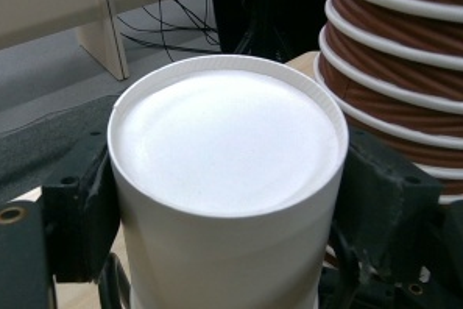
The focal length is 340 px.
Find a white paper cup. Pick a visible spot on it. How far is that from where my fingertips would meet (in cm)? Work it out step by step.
Where the fingertips would meet: at (225, 144), depth ≈ 11.4 cm
White paper cup: at (226, 138), depth ≈ 8.4 cm
Forward = object depth - fingertip depth = 8.4 - 11.4 = -3.0 cm
Right of the fingertips ≈ -0.2 cm
Down from the fingertips ≈ -0.3 cm
Distance = √(forward² + right² + down²) = √((-3.0)² + (-0.2)² + (-0.3)²) = 3.0 cm
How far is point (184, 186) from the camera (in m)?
0.07
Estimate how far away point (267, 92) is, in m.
0.10
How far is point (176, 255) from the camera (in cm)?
7.4
